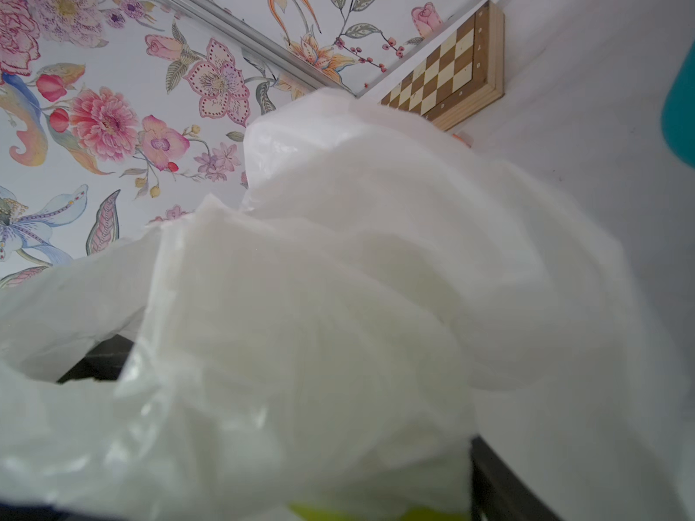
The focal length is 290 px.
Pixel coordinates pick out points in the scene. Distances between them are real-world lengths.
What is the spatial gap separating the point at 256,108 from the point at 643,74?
643mm

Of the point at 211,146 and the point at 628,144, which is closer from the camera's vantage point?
the point at 628,144

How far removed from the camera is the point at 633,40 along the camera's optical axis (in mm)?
261

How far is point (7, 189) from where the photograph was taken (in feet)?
1.453

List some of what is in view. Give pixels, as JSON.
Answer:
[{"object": "fruit", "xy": [355, 513]}]

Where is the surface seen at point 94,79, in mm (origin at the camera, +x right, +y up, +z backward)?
(-496, 332, -495)

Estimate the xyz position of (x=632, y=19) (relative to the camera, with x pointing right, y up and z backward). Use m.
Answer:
(0.232, 0.187, -0.266)

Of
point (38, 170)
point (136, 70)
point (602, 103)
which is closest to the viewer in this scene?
point (602, 103)

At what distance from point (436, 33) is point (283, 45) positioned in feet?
1.106

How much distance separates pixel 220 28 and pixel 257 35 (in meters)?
0.081

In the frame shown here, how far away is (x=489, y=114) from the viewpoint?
1.183 feet

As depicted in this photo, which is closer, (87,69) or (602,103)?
(602,103)

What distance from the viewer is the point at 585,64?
0.939 ft

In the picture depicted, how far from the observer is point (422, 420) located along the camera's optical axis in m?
0.068

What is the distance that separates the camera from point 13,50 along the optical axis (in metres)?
0.431

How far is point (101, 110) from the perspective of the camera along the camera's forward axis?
0.506 meters

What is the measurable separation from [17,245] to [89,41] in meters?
0.389

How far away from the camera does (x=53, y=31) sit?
1.501ft
